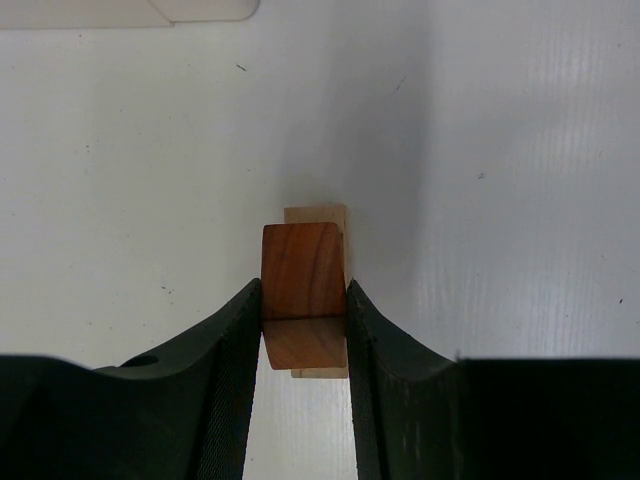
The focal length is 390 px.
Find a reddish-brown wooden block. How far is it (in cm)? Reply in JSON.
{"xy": [303, 275], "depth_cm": 14.4}
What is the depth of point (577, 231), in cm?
22.5
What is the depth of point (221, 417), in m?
0.085
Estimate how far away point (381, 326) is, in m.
0.100
